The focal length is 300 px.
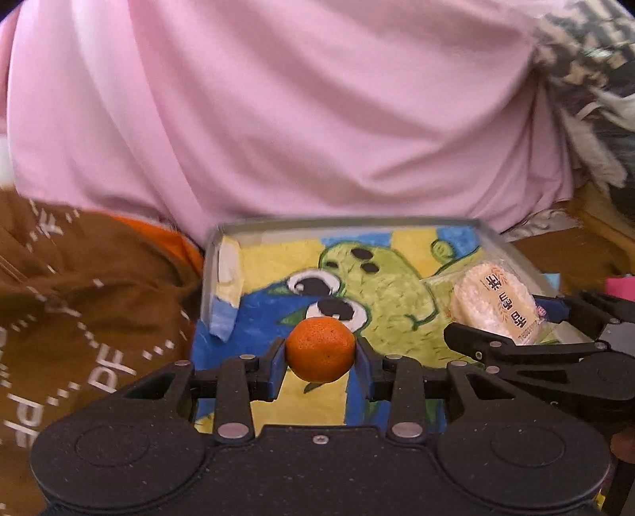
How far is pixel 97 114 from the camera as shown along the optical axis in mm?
202

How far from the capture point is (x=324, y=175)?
0.30 metres

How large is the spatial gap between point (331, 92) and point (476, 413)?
1.016 ft

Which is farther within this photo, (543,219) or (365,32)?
(543,219)

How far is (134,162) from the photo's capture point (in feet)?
0.77

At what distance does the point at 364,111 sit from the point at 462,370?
0.29 meters

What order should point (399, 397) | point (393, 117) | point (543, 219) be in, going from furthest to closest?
1. point (543, 219)
2. point (393, 117)
3. point (399, 397)

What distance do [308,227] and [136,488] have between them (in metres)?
0.30

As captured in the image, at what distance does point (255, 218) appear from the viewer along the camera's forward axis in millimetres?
311

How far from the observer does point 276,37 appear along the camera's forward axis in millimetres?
232

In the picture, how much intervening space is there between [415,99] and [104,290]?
35.8 cm

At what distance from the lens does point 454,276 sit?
31.4cm

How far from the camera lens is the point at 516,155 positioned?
1.211 ft

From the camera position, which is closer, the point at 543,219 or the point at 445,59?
the point at 445,59

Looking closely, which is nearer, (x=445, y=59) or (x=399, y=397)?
(x=399, y=397)

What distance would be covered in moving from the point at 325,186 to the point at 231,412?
10.86 inches

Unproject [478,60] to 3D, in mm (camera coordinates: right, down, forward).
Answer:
(225, -305, 299)

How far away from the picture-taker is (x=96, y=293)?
0.15 m

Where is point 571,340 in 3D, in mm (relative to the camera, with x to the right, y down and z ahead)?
(262, 70, 223)

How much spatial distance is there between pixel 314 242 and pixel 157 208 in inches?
6.79

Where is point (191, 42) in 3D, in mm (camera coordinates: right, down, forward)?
(-130, -232, 209)

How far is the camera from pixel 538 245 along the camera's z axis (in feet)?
1.05

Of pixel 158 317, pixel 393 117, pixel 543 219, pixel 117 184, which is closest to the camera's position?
pixel 158 317
